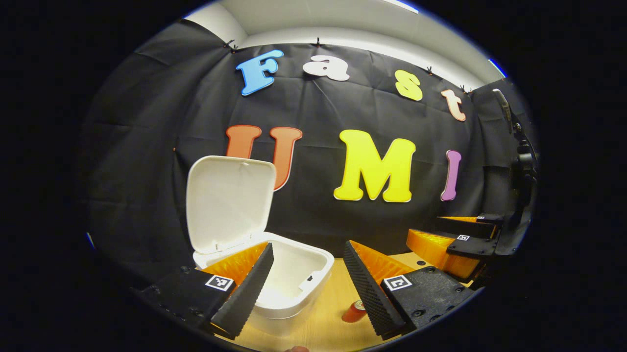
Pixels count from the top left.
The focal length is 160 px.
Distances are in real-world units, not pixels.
How far apart, point to point, are pixel (334, 233) and pixel (216, 177)? Use a full sentence.
Taking depth into account, pixel (334, 233) and pixel (216, 177) are 50.7 centimetres apart.
Verify: pixel (256, 106) has smaller depth from the camera than pixel (216, 177). (Y/N)
N
Work out which of pixel (381, 284) and pixel (330, 187) is closer to the camera. Use a full sentence.
The nearer to the camera, of pixel (381, 284) and pixel (330, 187), is pixel (381, 284).
